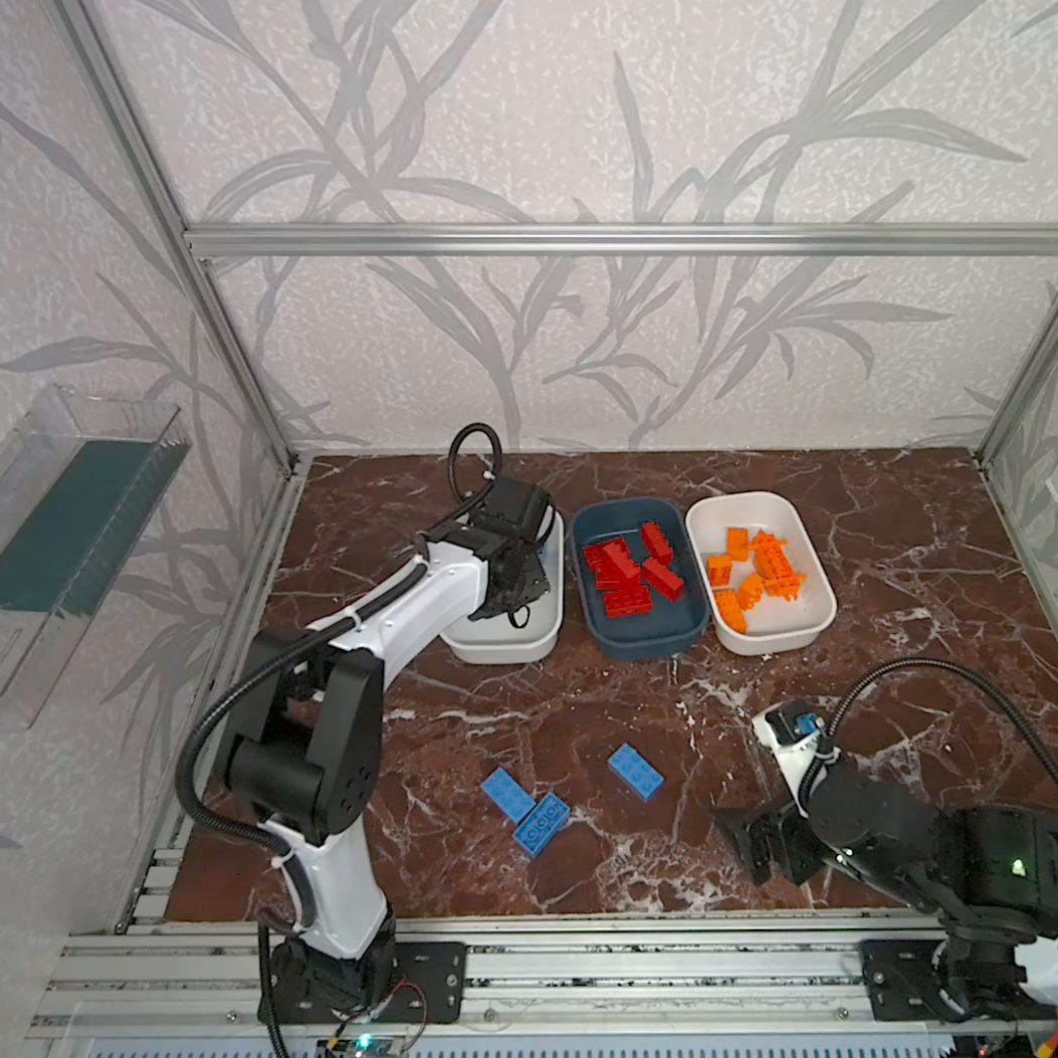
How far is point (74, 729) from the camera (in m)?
0.80
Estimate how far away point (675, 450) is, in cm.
123.9
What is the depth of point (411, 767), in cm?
89.9
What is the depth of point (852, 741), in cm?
92.3
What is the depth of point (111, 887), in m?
0.85
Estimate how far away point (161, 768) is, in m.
0.94
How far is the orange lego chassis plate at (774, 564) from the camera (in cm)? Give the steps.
Physical size ≈ 11.3 cm
Endpoints: (756, 530), (791, 598)
Apparent size = √((791 − 756)² + (598 − 530)²) = 76 px
Focal length ≈ 740 px
Distance from the camera = focal length × physical size / apparent size = 740 × 11.3 / 76 = 110.0 cm
